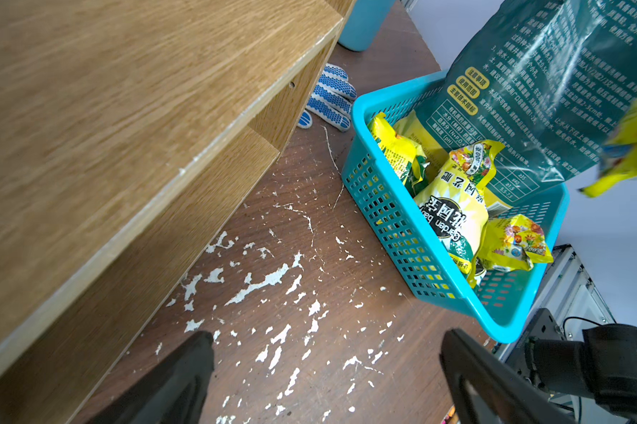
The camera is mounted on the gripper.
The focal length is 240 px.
The left-right offset of the blue basket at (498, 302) with respect to the end effector is 7.4 inches to the right.
For the tool tip to get to the blue-dotted work glove, move it 0.4 inches to the right, 2.0 inches up and 13.1 inches forward.
The remaining forward travel before the fingers are even with the blue basket is 4.9 inches.
